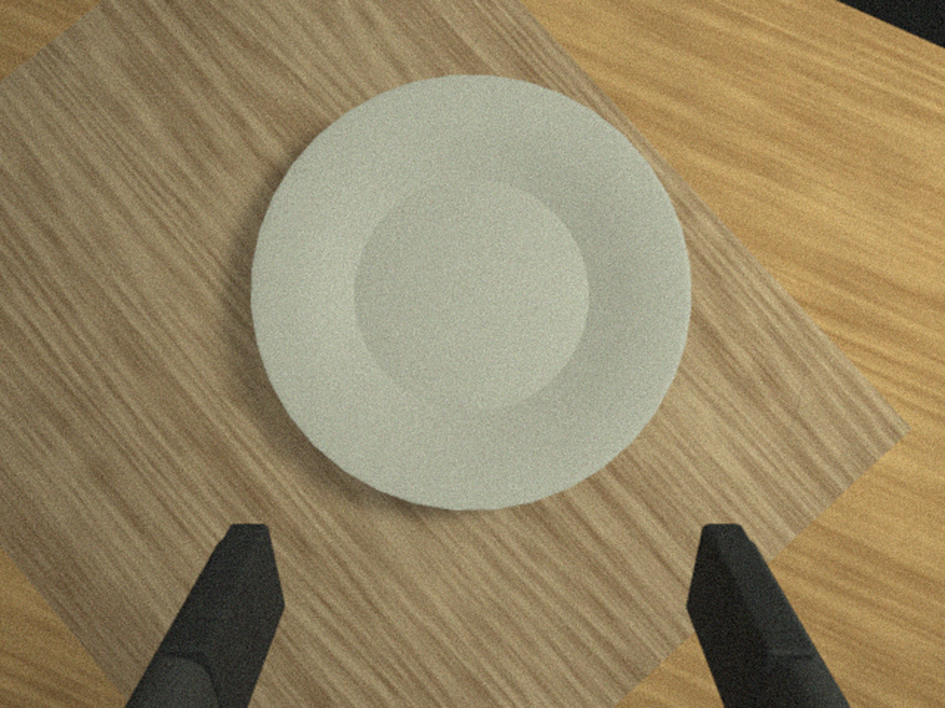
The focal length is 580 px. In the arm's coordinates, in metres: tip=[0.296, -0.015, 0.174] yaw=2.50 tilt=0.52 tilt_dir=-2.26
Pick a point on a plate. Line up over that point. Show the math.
Plate: at (471, 292)
Where the gripper would land: (473, 465)
Offset right in the image ~ 0.000 m
Offset up in the image ~ 0.081 m
Image right, in the arm's axes = (cos(yaw), sin(yaw)) = (cos(2.50), sin(2.50)) = (-0.801, 0.598)
Image up, in the arm's axes = (-sin(yaw), cos(yaw)) = (-0.598, -0.801)
Move = offset right * image right + offset up * image up = 0.000 * (-0.801, 0.598) + 0.081 * (-0.598, -0.801) = (-0.048, -0.065) m
New position = tip + move = (0.296, -0.015) + (-0.048, -0.065) = (0.248, -0.080) m
Distance to move = sqrt((-0.048)**2 + (-0.065)**2) = 0.081 m
Lined up before moving (within 0.02 m)? 0.081 >= 0.02, so no
